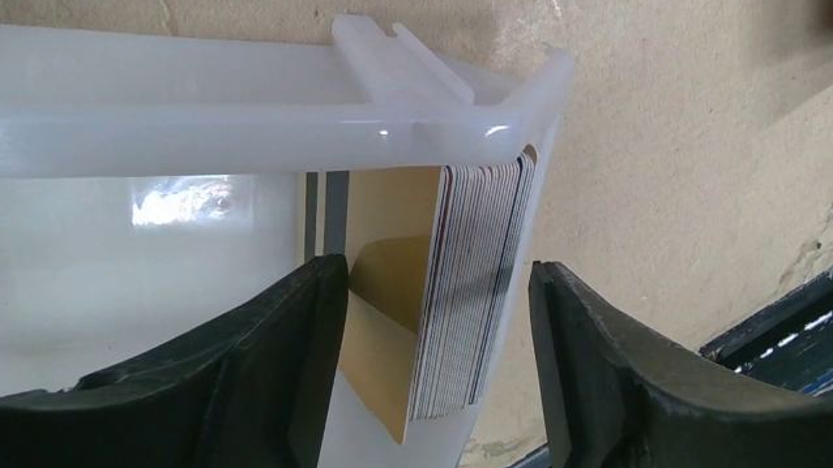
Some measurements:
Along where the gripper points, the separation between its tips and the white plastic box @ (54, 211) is 16 mm.
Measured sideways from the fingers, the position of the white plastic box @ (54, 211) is 108 mm to the left.
